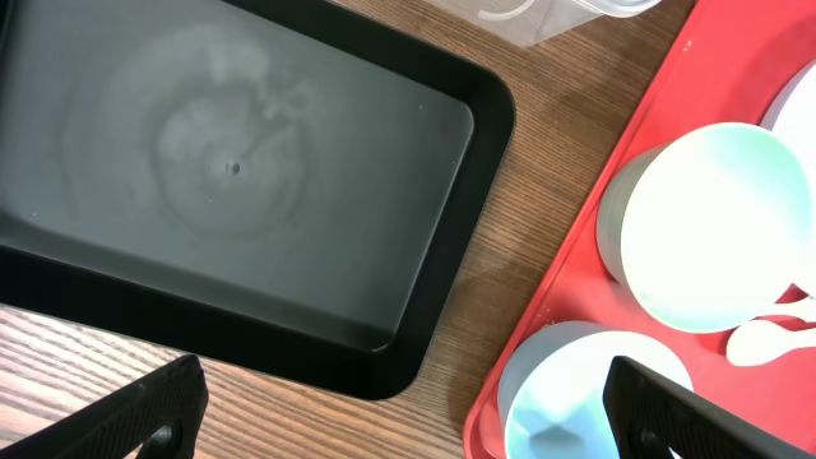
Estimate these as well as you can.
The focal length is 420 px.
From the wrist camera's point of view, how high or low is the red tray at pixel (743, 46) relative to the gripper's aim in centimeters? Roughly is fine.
up: 6

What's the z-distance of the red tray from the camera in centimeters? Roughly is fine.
26

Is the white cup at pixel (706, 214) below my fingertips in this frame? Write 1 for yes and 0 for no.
0

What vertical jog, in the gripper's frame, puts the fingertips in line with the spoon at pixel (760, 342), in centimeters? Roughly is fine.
down: 13

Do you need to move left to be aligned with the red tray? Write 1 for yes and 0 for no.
0

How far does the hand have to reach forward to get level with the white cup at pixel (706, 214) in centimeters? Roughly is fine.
18

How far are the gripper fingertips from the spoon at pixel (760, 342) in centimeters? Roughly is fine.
32

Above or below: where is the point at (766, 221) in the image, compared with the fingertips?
above

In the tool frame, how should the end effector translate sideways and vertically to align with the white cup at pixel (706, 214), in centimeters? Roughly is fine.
right: 20 / down: 4

